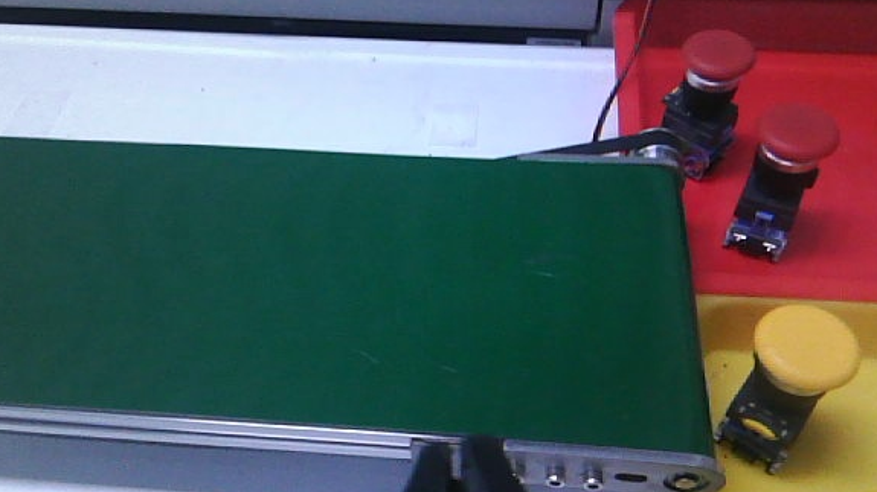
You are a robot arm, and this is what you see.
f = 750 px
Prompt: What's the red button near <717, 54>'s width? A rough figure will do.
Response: 0.04 meters

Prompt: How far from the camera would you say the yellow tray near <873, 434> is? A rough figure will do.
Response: 0.35 meters

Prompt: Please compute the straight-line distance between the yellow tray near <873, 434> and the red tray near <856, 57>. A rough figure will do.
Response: 0.29 meters

